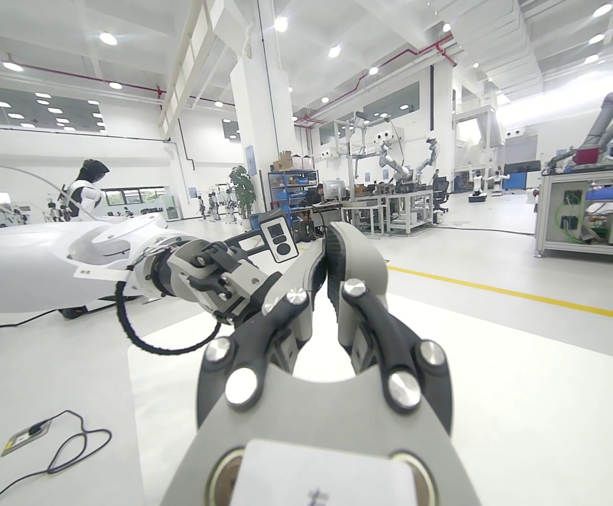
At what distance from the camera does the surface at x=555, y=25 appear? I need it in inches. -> Around 171.9 inches
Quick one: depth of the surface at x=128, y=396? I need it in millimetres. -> Around 1295 millimetres
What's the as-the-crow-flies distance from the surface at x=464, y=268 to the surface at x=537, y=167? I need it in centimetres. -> Around 581.0 centimetres
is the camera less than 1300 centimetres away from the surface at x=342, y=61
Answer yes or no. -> Yes
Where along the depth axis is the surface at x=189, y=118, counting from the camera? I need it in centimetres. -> Around 674.9 centimetres
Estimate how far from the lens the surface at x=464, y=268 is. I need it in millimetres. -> Around 2357 millimetres
